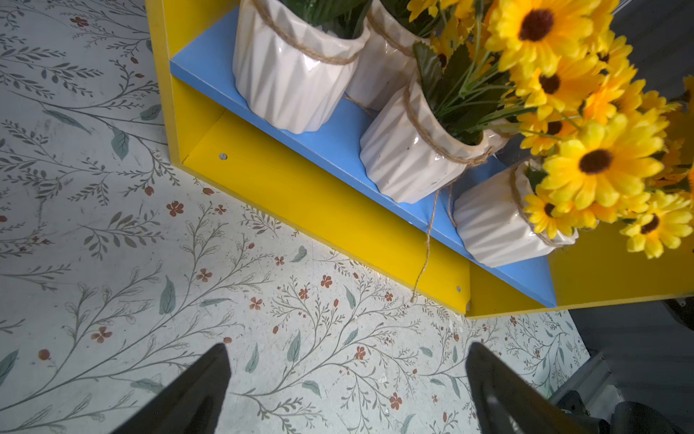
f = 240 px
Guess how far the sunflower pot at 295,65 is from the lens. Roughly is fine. 161mm
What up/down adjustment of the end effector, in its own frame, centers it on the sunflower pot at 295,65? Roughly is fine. 99mm up
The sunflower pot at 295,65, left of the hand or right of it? left
